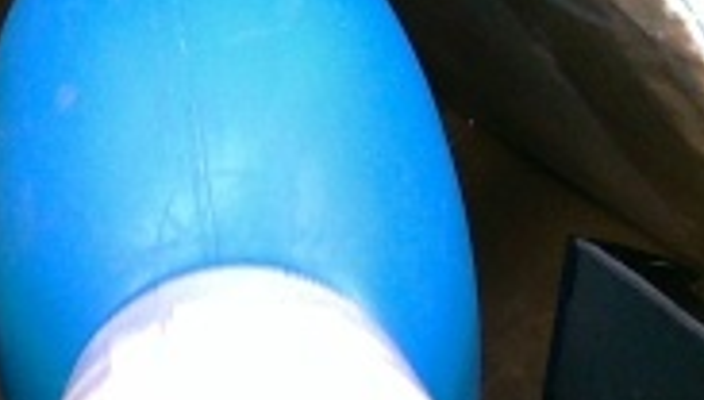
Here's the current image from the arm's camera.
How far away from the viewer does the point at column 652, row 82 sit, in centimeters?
9.7 cm
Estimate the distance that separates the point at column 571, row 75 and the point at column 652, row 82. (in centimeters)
2.2 cm
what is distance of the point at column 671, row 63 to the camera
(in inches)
3.5 in
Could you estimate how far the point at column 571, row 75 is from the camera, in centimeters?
11.8 cm
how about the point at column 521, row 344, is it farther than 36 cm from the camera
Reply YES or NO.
NO
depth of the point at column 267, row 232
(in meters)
0.071 m
